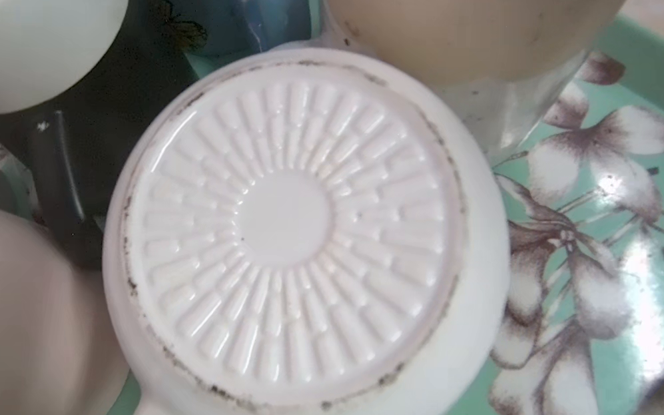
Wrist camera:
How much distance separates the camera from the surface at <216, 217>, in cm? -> About 9.3cm.
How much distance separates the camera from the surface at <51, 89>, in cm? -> About 12.7cm.
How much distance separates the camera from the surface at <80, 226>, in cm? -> About 13.1cm.
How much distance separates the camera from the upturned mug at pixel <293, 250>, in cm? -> About 9.0cm.
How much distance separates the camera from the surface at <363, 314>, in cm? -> About 8.5cm.
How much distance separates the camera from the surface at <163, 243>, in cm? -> About 9.1cm.
